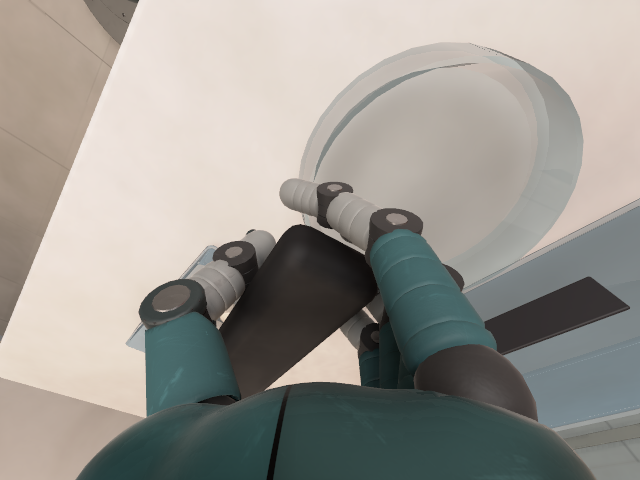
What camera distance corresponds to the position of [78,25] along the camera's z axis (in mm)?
820

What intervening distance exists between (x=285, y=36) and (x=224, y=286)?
0.216 metres

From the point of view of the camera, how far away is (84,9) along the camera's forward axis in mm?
796

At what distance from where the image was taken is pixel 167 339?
0.078 metres

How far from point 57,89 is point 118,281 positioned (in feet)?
3.642

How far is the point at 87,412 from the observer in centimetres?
104.7

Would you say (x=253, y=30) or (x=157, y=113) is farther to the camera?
(x=157, y=113)

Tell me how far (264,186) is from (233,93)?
9.5 centimetres

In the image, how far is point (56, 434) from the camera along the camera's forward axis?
956 millimetres

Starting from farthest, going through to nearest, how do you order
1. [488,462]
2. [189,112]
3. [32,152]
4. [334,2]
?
[32,152] → [189,112] → [334,2] → [488,462]

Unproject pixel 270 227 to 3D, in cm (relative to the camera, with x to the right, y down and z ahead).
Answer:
(-6.5, -1.6, 31.2)

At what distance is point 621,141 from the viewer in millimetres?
248

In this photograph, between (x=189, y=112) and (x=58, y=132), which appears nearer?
(x=189, y=112)

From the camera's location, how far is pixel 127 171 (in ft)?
0.887

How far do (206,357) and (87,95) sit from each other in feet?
4.506

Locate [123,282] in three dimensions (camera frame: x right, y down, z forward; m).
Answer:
(-0.307, 0.066, 0.373)

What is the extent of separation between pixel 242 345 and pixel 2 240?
7.031 ft

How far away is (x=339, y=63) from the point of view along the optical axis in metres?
0.212

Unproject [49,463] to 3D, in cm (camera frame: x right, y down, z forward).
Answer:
(-102.8, 84.9, 90.6)

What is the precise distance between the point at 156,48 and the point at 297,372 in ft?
1.880

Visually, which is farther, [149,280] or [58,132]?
[58,132]

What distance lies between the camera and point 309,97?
0.746ft

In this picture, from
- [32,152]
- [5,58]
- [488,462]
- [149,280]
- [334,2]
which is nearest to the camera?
[488,462]
